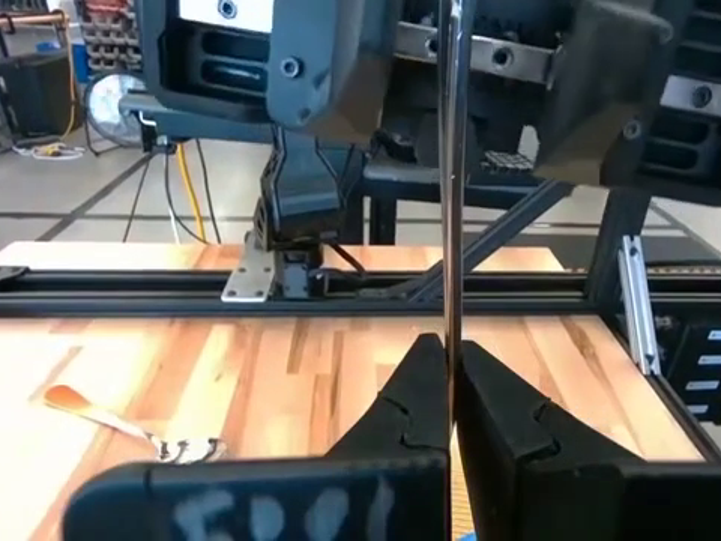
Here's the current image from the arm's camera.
What depth would a depth sensor at the camera report for the spot at pixel (x=394, y=172) (millimetres)? No need to be exact. Leave out the unit.
Answer: 833
Which one's nearer, the spot at pixel (x=253, y=89) or the spot at pixel (x=144, y=232)?
Answer: spot at pixel (x=253, y=89)
Is the separation between the spot at pixel (x=177, y=27) and the camera under 100 mm?
Answer: no
what is distance of the spot at pixel (x=23, y=81) to the camera
In millimetres, please. No need to be exact. Leave out the unit.
Answer: 3530
What's the distance from my viewpoint to the spot at pixel (x=48, y=45) (millimetres)? No need to be exact. Leave out the unit.
Answer: 3898
